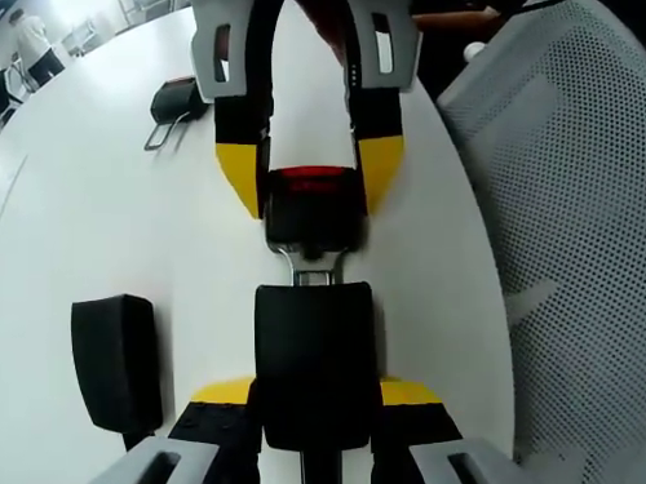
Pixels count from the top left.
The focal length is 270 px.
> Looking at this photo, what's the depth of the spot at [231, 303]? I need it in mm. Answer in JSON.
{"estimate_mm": 136}
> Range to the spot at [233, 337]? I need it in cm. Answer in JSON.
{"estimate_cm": 12.9}
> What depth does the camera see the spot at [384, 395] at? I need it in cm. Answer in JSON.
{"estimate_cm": 8.4}
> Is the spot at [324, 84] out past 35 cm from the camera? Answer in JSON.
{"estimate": false}
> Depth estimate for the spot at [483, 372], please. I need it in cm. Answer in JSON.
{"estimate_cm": 12.0}
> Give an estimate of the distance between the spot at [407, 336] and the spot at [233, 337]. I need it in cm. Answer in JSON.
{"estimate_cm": 8.9}
